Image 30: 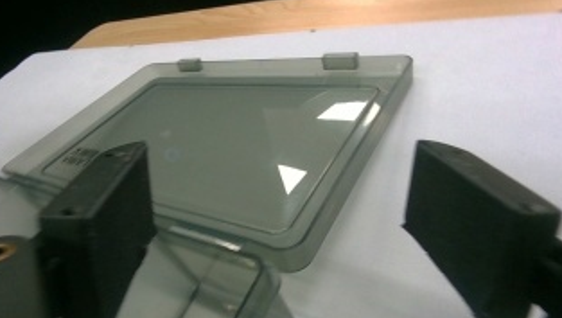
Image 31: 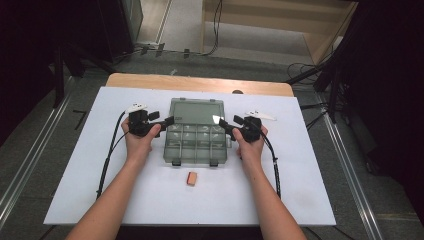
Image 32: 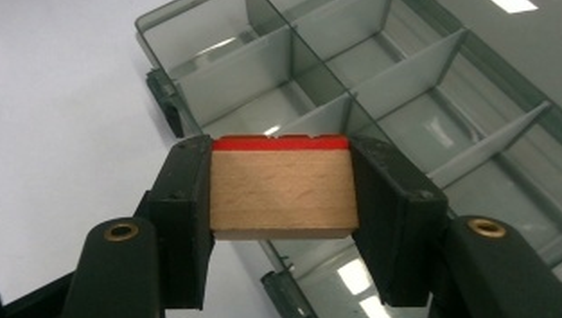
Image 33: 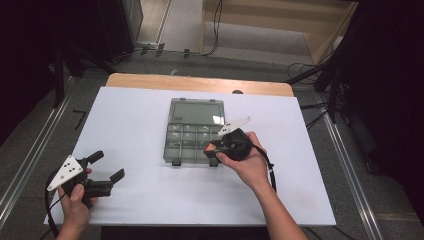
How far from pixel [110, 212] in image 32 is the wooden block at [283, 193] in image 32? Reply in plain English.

The distance separating the wooden block at [283, 193] in image 32 and pixel [110, 212] in image 32 is roughly 13.4 centimeters.

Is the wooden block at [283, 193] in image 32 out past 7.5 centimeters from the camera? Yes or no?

Yes

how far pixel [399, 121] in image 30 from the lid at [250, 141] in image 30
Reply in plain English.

The 3D distance between pixel [399, 121] in image 30 and the lid at [250, 141] in image 30 comes to 7.7 centimeters.

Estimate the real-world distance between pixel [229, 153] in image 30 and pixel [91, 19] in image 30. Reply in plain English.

A string stretched from pixel [229, 153] in image 30 to pixel [91, 19] in image 30 would measure 83.8 centimeters.

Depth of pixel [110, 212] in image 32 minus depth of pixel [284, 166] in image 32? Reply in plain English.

From the viewpoint, pixel [110, 212] in image 32 is farther than pixel [284, 166] in image 32 by approximately 9.7 centimeters.

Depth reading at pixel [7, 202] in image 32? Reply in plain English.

The depth of pixel [7, 202] in image 32 is 19.9 centimeters.

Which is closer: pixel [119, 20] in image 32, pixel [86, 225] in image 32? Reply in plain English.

Measured from the camera, the closer of pixel [119, 20] in image 32 and pixel [86, 225] in image 32 is pixel [86, 225] in image 32.

